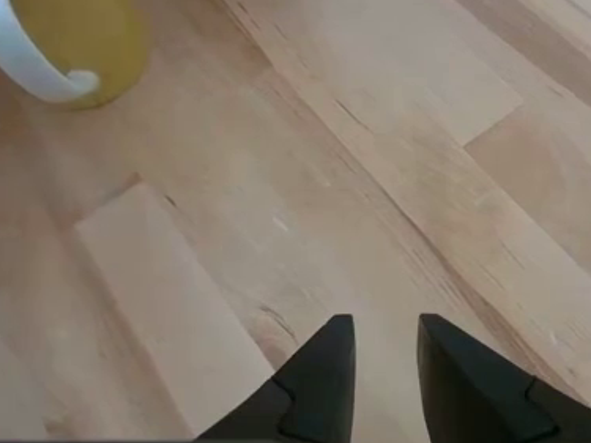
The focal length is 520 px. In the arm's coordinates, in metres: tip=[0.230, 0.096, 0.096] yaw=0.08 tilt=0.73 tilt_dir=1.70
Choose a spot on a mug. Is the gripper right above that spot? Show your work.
Mug: pixel (41, 13)
Spot straight below the gripper: (383, 389)
Offset right in the image ≈ -0.141 m
Offset up in the image ≈ 0.145 m
Image right, in the arm's axes = (cos(yaw), sin(yaw)) = (cos(0.08), sin(0.08)) = (0.997, 0.080)
Image up, in the arm's axes = (-sin(yaw), cos(yaw)) = (-0.080, 0.997)
Move = offset right × image right + offset up × image up = -0.141 × (0.997, 0.080) + 0.145 × (-0.080, 0.997) = (-0.152, 0.133) m
Goal = tip + move = (0.230, 0.096) + (-0.152, 0.133) = (0.078, 0.229) m
Distance to move = √((-0.152)² + 0.133²) = 0.202 m
Lined up (within 0.02 m)? 0.202 ≥ 0.02, so no
